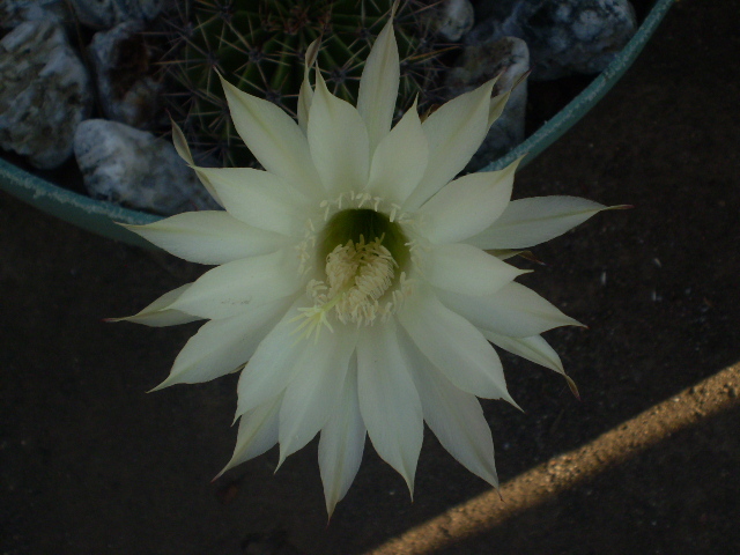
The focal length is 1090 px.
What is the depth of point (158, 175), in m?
0.369
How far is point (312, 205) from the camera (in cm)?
28.5
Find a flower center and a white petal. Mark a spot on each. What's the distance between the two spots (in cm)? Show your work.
Flower center: at (357, 271), depth ≈ 30.8 cm
White petal: at (390, 400), depth ≈ 28.7 cm
Gap across the image ≈ 3.5 cm
Depth gap = 30.8 - 28.7 = 2.1 cm
Straight-line distance = √(gap across the image² + depth gap²) = √(3.5² + 2.1²) = 4.1 cm
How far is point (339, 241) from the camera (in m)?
0.314
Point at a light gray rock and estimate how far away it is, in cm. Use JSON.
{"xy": [137, 169], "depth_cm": 36.2}
